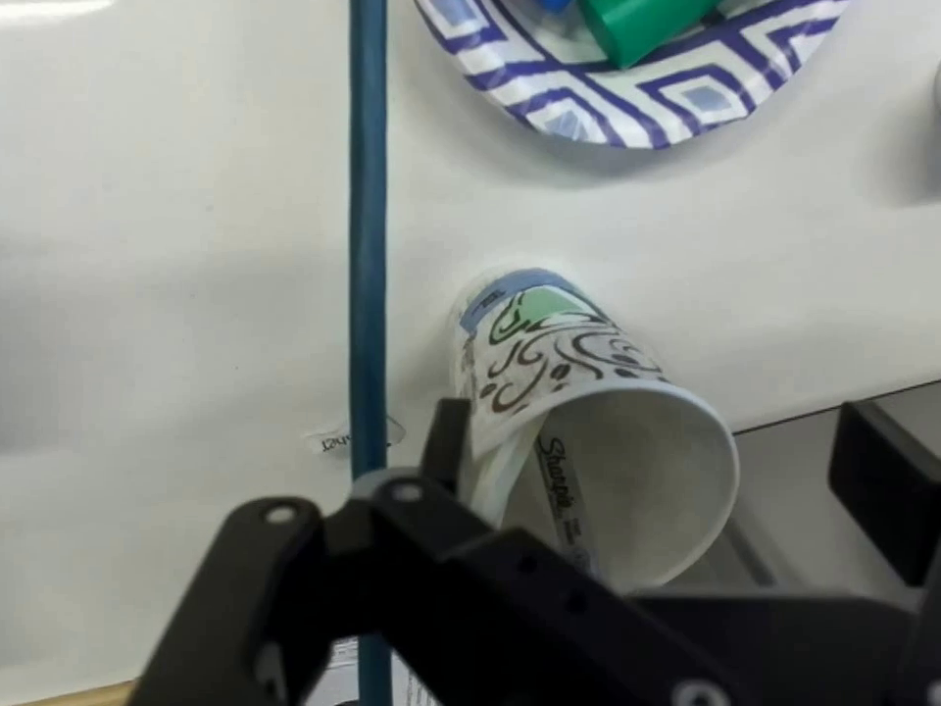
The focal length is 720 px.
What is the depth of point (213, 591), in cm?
9.3
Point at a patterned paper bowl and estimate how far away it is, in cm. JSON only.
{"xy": [526, 52], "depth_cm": 22.8}
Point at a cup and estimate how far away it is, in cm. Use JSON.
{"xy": [605, 469], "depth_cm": 25.4}
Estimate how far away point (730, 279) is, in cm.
31.6
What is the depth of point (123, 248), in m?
0.254
